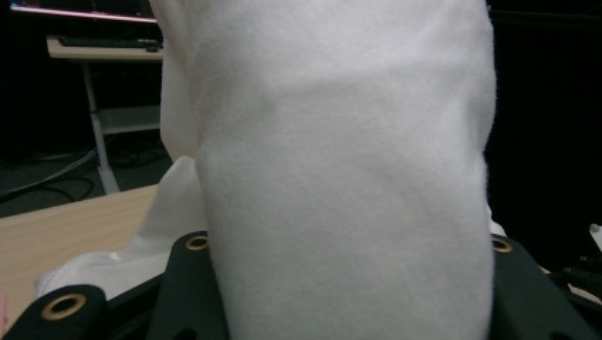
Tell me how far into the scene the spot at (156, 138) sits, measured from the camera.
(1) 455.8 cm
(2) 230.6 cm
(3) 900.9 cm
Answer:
(2)
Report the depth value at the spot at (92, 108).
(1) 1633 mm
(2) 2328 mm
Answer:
(1)
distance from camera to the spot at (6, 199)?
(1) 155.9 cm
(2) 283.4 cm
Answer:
(1)
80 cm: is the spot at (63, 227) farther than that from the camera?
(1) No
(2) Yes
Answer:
(1)
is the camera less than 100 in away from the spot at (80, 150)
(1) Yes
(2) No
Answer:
(1)
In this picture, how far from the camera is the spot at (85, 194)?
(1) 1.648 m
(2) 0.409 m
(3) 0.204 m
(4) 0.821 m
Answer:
(1)
